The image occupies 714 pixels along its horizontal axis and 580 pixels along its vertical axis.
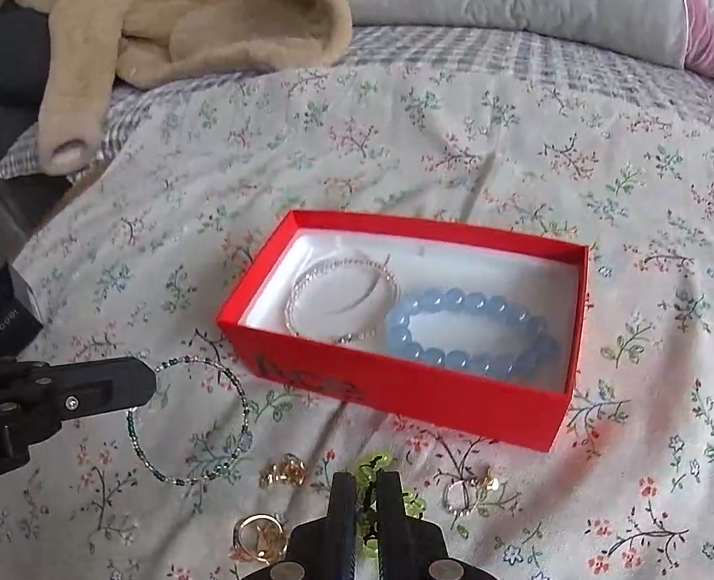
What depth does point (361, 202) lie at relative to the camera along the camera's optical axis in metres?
0.360

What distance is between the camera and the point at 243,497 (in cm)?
21.0

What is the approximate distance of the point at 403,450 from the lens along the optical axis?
20.8 cm

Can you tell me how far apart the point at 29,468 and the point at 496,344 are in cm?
32.6

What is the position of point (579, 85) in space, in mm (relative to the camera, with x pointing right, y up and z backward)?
(240, 240, -408)

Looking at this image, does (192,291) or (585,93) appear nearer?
(192,291)

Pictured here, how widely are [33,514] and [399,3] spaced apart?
82.5cm

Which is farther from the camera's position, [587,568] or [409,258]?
[409,258]

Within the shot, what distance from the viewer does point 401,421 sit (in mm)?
223

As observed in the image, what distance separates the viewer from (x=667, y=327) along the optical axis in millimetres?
226

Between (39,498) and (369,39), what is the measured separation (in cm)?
70.9

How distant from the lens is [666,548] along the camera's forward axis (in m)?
0.142

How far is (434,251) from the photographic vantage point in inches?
9.65

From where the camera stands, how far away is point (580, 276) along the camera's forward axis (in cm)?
20.1

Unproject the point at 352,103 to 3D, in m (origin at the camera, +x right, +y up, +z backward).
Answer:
(-0.007, 0.218, -0.476)

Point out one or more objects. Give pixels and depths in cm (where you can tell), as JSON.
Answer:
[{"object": "blue bead bracelet", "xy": [470, 339]}, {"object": "green bead bracelet", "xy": [370, 467]}, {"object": "red box", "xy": [416, 389], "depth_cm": 19.3}, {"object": "thin teal-beaded bracelet", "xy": [188, 421]}, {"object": "clear bead bracelet", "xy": [342, 296]}, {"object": "silver ring", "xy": [456, 496]}]

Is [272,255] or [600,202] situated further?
[600,202]

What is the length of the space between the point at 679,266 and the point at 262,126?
0.480 meters
